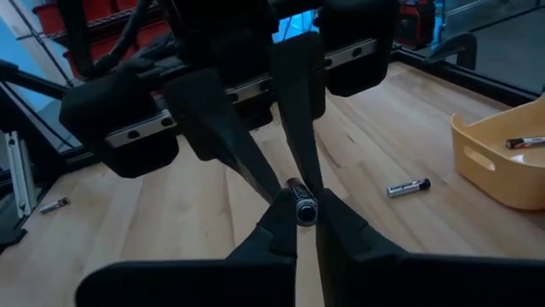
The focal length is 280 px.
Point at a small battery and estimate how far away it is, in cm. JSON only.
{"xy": [421, 184], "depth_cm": 28.5}
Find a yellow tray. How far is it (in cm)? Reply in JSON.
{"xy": [504, 170], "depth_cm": 22.0}
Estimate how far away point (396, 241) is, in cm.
24.8
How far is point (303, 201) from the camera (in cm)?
9.7
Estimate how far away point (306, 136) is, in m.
0.127
